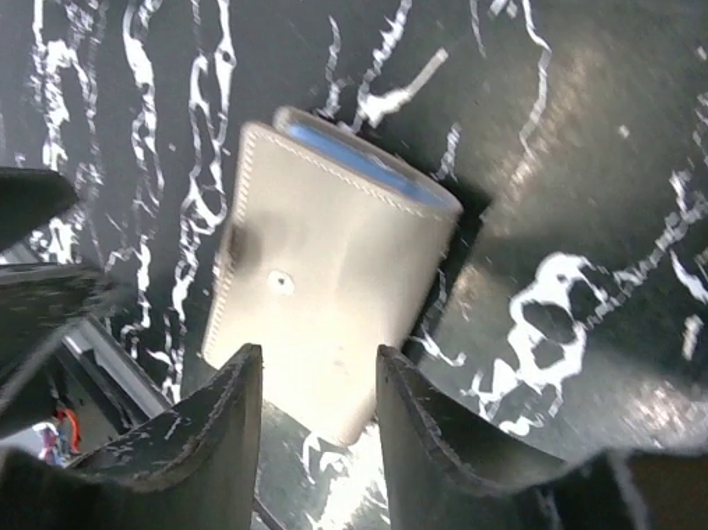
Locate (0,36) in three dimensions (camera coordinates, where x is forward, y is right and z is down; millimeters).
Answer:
(341, -225, -145)

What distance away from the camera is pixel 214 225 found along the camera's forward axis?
0.25 meters

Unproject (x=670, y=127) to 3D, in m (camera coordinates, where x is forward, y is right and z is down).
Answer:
(0.134, 0.075, -0.033)

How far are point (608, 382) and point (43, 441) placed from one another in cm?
47.0

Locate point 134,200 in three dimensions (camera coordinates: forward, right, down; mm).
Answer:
(288, -117, -35)

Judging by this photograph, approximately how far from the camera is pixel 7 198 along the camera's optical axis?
0.614 feet

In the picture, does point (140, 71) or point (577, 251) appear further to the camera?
point (140, 71)

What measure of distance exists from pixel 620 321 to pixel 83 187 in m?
0.29

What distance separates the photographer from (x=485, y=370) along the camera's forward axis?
180 millimetres

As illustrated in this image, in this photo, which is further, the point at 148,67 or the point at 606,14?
the point at 148,67

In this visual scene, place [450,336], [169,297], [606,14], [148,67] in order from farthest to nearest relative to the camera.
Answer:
[169,297]
[148,67]
[450,336]
[606,14]

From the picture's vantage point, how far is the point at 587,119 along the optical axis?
0.14m

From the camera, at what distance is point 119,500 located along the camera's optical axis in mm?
42

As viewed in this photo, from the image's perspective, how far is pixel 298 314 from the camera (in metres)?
0.20

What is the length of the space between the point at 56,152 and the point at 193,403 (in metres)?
0.29

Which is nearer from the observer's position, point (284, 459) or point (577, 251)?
point (577, 251)

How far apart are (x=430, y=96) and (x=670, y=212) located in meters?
0.07

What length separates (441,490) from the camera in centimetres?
6.5

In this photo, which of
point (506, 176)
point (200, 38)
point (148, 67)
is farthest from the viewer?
point (148, 67)

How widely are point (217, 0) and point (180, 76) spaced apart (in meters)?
0.04

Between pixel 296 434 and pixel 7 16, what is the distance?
307 mm

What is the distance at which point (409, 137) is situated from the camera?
0.584 feet

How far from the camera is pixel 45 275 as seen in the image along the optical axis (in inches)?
5.72
